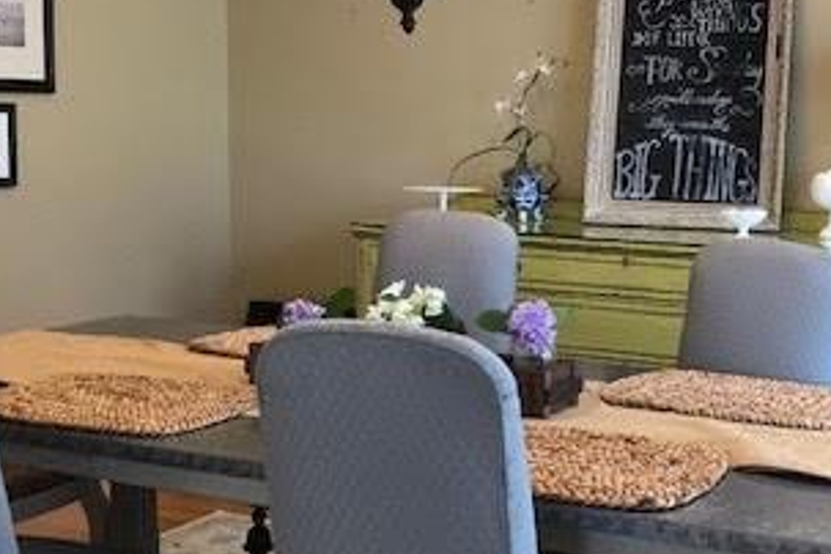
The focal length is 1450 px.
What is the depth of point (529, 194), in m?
4.426
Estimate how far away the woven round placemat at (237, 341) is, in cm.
319.1
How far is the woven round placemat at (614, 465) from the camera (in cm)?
221.1
